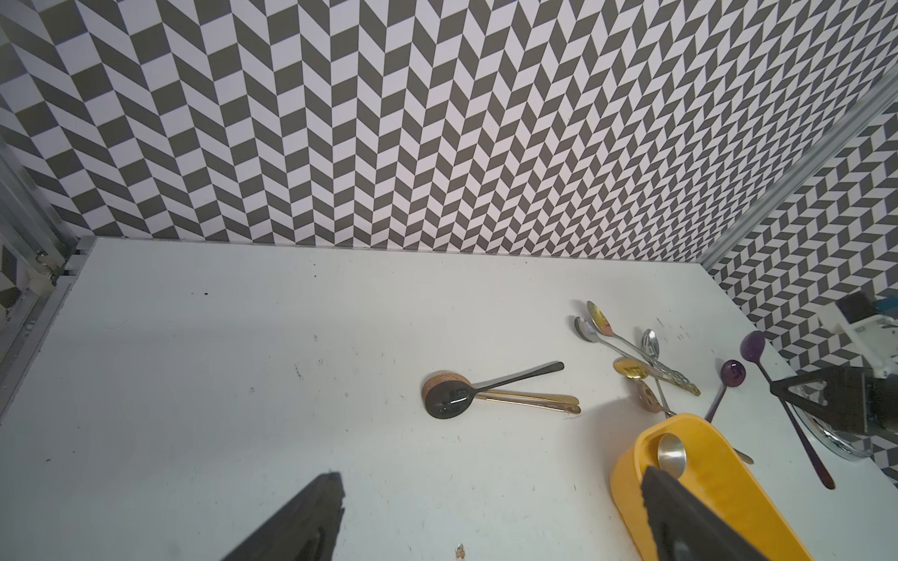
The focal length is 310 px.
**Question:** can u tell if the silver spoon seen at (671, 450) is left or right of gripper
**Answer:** right

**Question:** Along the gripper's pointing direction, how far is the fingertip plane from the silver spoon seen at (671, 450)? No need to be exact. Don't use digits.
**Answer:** twenty-one centimetres

